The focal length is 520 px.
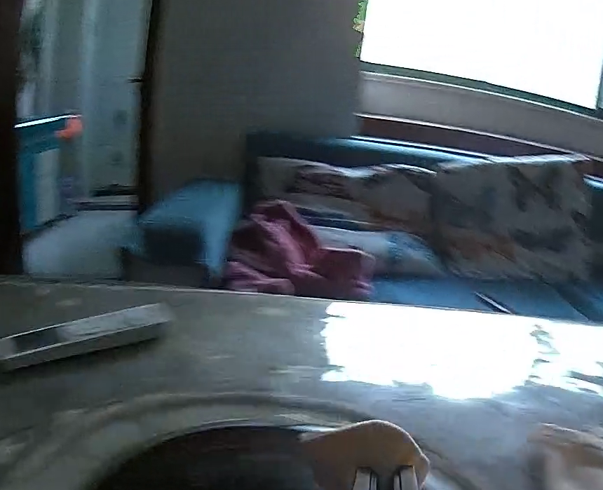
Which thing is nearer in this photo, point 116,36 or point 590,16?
point 590,16

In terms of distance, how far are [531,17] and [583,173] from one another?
1.11 m

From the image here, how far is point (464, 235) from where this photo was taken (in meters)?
1.66

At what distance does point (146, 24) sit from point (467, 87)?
57.42 inches

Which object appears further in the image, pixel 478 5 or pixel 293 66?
pixel 478 5

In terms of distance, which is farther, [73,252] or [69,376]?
[73,252]

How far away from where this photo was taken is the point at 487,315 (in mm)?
503

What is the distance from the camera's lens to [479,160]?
170.8 cm

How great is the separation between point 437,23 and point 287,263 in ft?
5.58

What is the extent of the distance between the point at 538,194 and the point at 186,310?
1522mm

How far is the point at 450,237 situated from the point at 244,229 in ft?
2.25

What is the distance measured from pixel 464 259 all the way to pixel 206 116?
1017 mm

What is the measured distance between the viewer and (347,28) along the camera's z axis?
172.6 cm

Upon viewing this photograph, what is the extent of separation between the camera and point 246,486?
258 millimetres

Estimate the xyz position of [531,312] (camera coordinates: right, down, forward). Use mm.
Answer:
(641, 176, 1335)

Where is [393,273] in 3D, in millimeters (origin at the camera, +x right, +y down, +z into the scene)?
(264, 80, 1482)

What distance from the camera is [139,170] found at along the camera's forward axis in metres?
1.87

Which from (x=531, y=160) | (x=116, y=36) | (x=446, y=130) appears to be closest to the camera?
(x=531, y=160)

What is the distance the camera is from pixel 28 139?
244.4 centimetres

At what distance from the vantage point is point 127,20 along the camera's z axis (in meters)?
3.18

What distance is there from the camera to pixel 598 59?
90.11 inches

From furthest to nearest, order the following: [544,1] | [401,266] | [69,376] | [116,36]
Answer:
[116,36], [544,1], [401,266], [69,376]

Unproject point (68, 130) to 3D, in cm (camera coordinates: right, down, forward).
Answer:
(-147.2, -77.2, 298.5)
